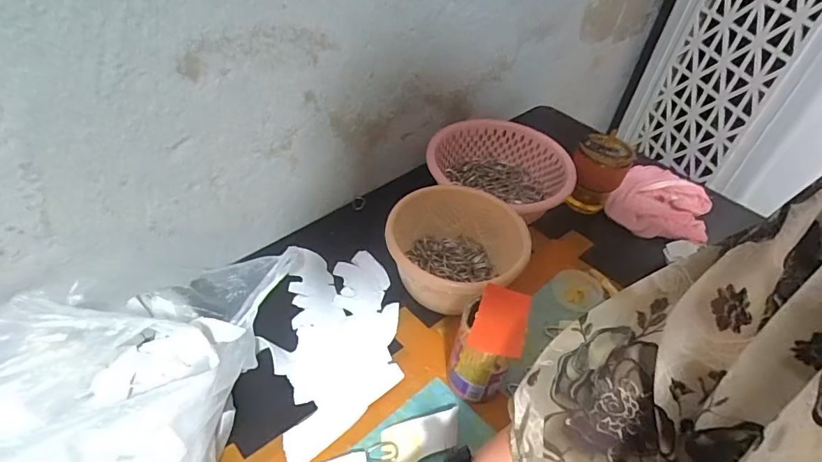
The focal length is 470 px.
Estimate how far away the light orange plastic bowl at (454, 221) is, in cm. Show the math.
Edges: (386, 246), (532, 246)
Physical span: about 19.1 cm
Apparent span = 532 - 386 = 146 px
Distance = focal length * physical span / apparent span = 470 * 19.1 / 146 = 61.5 cm
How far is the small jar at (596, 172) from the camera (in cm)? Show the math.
Edges: (615, 129), (567, 205)
Physical span: about 14.3 cm
Apparent span = sqrt((615 - 567)^2 + (205 - 129)^2) = 90 px
Distance = focal length * physical span / apparent span = 470 * 14.3 / 90 = 74.7 cm
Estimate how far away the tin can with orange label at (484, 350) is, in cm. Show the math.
Edges: (505, 287), (471, 402)
Physical span: about 13.1 cm
Apparent span = sqrt((505 - 471)^2 + (402 - 287)^2) = 120 px
Distance = focal length * physical span / apparent span = 470 * 13.1 / 120 = 51.3 cm
